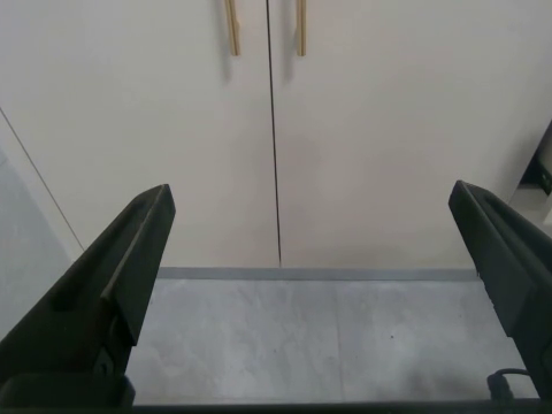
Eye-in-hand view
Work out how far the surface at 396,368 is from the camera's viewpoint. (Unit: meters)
0.703
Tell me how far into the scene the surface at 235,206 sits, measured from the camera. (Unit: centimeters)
65.9
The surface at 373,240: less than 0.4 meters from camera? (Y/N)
N
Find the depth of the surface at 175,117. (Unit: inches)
21.5
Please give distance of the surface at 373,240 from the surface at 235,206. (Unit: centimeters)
26.8
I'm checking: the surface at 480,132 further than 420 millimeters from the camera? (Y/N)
Y
